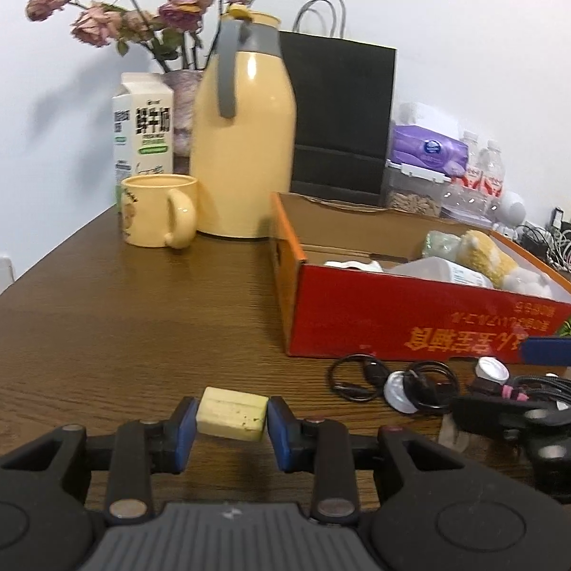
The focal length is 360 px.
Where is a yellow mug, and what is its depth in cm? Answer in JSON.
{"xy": [160, 209], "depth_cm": 38.6}
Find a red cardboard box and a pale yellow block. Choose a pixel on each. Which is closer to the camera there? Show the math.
Red cardboard box: at (417, 328), depth ≈ 22.5 cm
Pale yellow block: at (232, 412), depth ≈ 15.2 cm
Depths: 15.2 < 22.5
Closer to the camera: pale yellow block
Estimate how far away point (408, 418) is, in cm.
19.5
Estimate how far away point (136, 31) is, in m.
0.393
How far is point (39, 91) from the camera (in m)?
0.562
